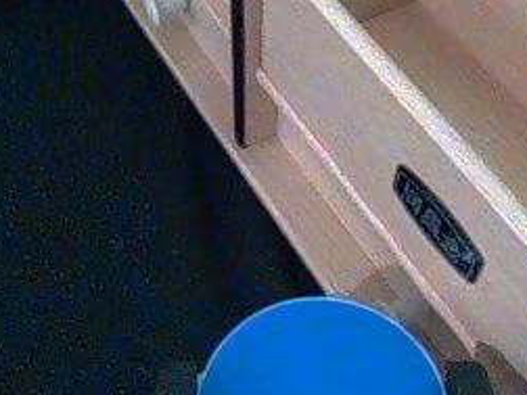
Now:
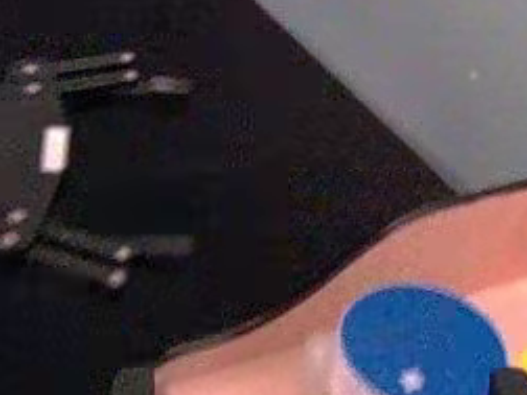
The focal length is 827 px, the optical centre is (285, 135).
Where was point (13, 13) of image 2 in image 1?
out of view
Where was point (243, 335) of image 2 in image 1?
out of view
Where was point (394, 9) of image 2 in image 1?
out of view
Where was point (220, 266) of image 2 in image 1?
out of view
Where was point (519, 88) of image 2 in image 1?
out of view
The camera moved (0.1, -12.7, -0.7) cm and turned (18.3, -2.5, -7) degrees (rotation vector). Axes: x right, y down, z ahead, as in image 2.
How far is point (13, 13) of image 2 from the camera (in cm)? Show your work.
Same point in image 1: out of view, so can't triangulate
Estimated depth ~ 68.3 cm
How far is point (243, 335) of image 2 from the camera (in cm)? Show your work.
Same point in image 1: out of view, so can't triangulate
Estimated depth ~ 30.4 cm
